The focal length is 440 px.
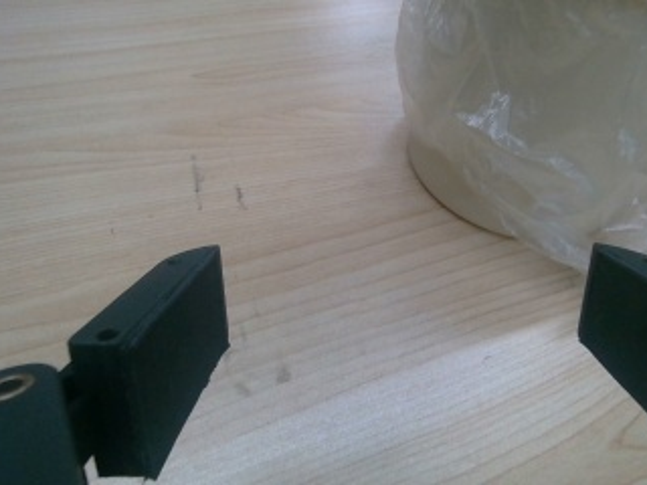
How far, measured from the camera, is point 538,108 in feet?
0.511

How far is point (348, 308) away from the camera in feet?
0.650

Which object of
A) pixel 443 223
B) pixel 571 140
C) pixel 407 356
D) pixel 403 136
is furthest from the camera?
pixel 403 136

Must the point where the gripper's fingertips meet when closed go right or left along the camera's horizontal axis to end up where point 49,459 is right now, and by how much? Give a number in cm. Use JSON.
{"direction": "left", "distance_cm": 4.9}

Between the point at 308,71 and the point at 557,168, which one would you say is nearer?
the point at 557,168

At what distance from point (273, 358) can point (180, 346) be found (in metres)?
0.109

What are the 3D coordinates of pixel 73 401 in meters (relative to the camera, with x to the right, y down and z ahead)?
(-0.036, 0.023, 0.066)

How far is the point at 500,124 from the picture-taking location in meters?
0.165

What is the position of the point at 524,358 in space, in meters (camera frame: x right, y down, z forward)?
(0.087, 0.051, 0.184)

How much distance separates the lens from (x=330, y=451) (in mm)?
162

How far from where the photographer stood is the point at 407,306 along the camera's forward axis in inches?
7.82

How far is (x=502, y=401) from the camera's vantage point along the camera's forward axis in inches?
6.80

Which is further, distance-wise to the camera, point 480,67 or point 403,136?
point 403,136

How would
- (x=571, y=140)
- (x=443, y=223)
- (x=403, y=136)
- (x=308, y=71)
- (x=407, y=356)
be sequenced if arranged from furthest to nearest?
(x=308, y=71) → (x=403, y=136) → (x=443, y=223) → (x=407, y=356) → (x=571, y=140)

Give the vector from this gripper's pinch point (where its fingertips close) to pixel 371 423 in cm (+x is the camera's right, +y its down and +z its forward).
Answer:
(0.0, 6.2, 5.6)

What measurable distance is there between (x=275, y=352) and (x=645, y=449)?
15.2cm

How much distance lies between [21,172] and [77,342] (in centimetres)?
22.7

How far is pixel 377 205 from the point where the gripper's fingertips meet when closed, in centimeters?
12.7

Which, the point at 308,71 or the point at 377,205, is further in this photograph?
the point at 308,71

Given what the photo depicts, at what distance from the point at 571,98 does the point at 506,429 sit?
0.127 meters

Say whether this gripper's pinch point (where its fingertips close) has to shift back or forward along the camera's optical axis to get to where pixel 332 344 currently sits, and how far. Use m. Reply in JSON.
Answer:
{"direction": "forward", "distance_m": 0.075}

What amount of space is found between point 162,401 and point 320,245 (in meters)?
0.150

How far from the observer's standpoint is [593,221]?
18.2 centimetres

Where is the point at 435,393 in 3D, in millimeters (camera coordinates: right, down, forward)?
(46, 61, 175)

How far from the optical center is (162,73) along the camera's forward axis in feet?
0.998

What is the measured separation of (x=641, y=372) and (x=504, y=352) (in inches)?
4.48

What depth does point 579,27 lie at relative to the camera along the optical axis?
13.5cm
